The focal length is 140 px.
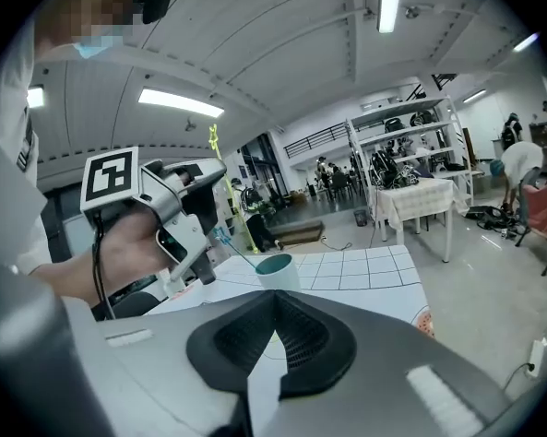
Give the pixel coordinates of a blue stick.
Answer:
(233, 249)

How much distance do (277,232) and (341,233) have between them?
158.6cm

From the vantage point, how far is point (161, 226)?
114mm

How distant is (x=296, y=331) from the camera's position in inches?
3.16

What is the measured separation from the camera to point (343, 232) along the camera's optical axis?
2437 mm

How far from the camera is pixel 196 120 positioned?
6.947ft

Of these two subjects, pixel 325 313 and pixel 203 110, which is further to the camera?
pixel 203 110

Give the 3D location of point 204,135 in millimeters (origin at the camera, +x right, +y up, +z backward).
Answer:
(-1559, 1881, -2693)

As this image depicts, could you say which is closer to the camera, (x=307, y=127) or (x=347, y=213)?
(x=347, y=213)

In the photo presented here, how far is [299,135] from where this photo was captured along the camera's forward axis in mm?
5260

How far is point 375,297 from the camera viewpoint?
0.212 metres

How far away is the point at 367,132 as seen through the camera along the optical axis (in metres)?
5.393

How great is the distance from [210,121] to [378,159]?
292.6 cm

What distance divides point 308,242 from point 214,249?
2006 mm

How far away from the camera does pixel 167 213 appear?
0.375ft

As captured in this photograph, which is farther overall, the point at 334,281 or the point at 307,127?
the point at 307,127

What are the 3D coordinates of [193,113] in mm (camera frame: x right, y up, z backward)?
(-1405, 1831, -1912)

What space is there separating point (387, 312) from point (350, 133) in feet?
10.018
